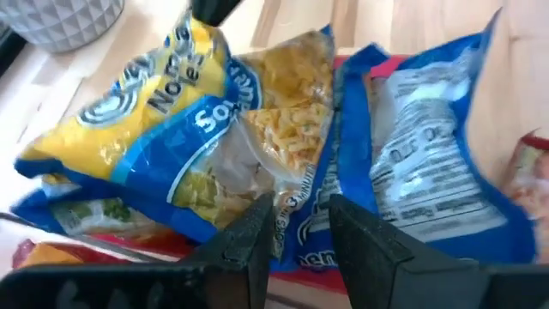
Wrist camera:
1. Which is closer: point column 157, row 190, point column 286, row 57?
(A) point column 286, row 57
(B) point column 157, row 190
B
2. Distance of point column 133, row 39 from the lens?
(A) 22 in
(B) 13 in
B
3. Point column 378, row 268: less than 4.6 in from camera?
(A) No
(B) Yes
B
